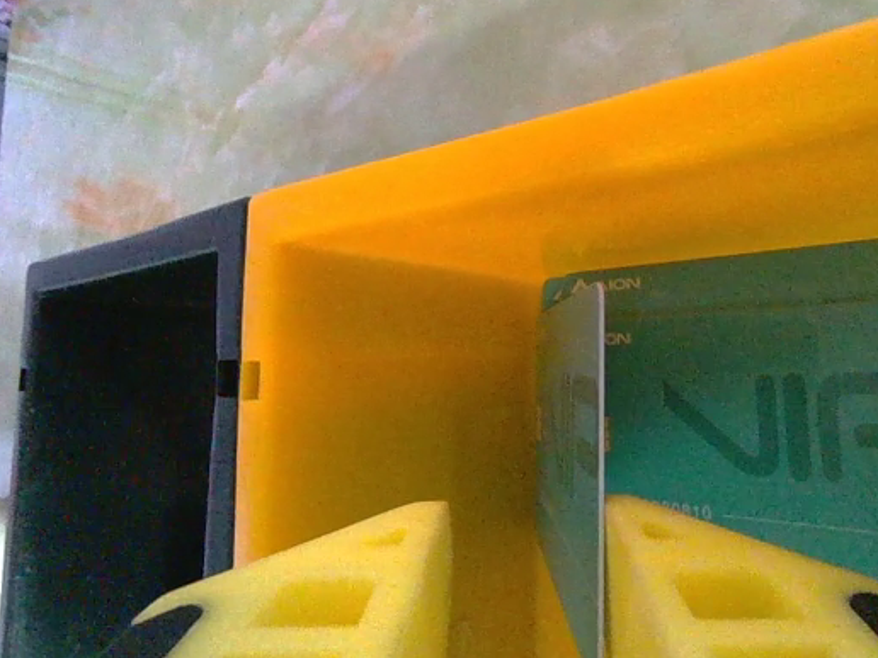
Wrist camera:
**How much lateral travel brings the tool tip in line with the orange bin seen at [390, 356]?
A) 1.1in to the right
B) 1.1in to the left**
B) 1.1in to the left

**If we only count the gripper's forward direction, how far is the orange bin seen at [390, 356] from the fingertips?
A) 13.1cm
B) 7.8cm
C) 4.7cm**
C) 4.7cm

